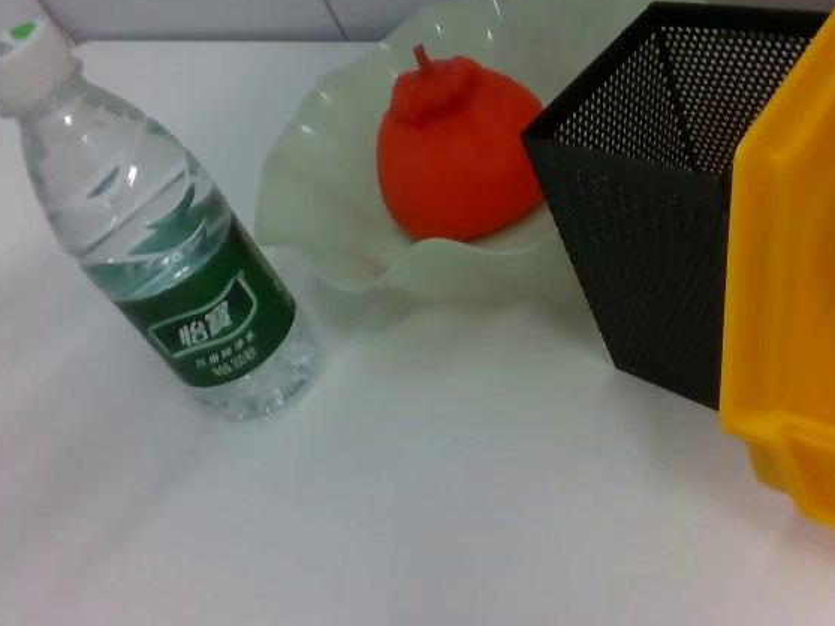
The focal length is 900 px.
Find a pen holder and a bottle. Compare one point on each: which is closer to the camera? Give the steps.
Pen holder: pixel (662, 205), depth ≈ 24.6 cm
Bottle: pixel (181, 268), depth ≈ 34.1 cm
Compare the depths: 24.6 < 34.1
Closer to the camera: pen holder
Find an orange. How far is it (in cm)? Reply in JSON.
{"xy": [460, 162], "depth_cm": 39.8}
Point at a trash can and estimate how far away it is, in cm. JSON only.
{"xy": [826, 283], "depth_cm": 23.4}
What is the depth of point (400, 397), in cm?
37.0
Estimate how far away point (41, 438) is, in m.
0.447
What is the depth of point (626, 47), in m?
0.292
